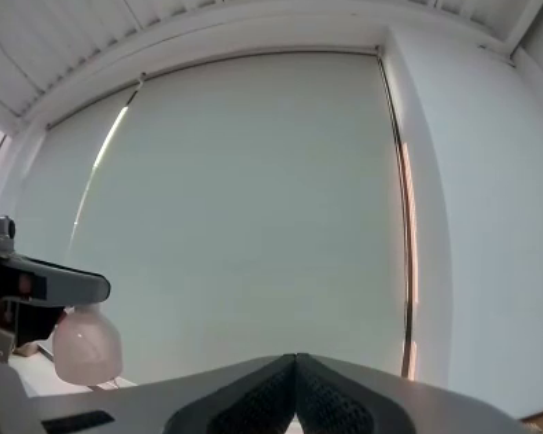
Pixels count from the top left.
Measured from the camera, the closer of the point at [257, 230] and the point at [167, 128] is the point at [257, 230].
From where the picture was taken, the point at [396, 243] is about 0.687 m away.
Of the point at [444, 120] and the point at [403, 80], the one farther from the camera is the point at [403, 80].
